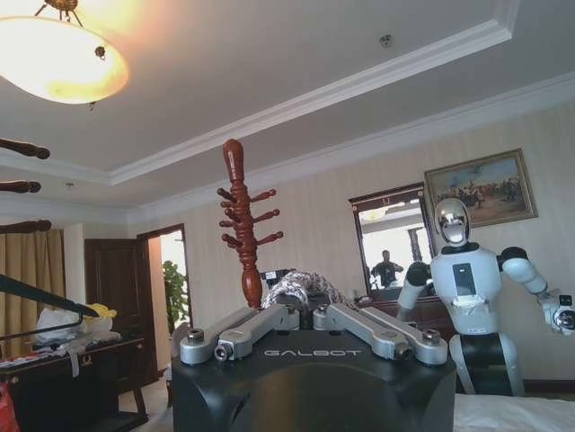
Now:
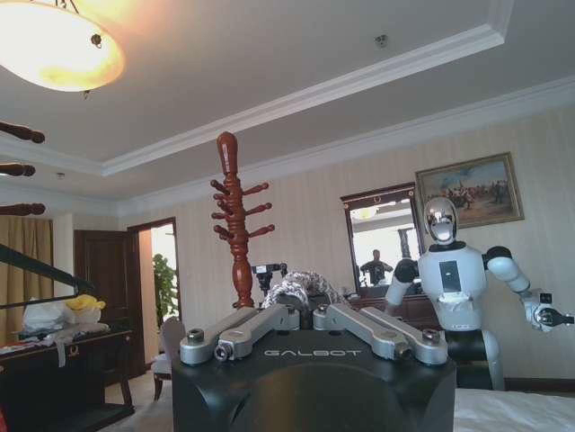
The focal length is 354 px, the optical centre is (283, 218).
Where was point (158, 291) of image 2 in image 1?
[169, 297]
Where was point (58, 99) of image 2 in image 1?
[65, 111]
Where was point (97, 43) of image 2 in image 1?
[101, 55]
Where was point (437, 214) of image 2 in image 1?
[449, 216]
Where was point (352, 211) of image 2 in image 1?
[361, 213]
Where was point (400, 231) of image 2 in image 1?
[409, 231]
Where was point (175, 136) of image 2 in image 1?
[181, 143]
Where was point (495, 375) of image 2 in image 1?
[514, 380]
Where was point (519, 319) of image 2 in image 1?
[538, 321]
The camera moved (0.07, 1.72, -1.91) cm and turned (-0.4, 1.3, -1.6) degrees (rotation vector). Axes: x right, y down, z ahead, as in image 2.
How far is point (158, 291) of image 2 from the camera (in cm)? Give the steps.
In image 1: (169, 297)
Lens distortion: small
With the camera's turn undone = (169, 297) rotated by (0.4, -1.3, 1.6) degrees = (158, 292)
Shift in y = 292 - 291 = 1 px, too small to triangulate
Estimated depth ≈ 511.6 cm
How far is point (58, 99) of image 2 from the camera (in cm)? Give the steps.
In image 1: (65, 111)
Lens distortion: small
With the camera's turn undone = (65, 111) rotated by (0.4, -1.3, 1.6) degrees = (56, 100)
Shift in x = 56 - 58 = -2 px, too small to triangulate
Estimated depth ≈ 260.7 cm
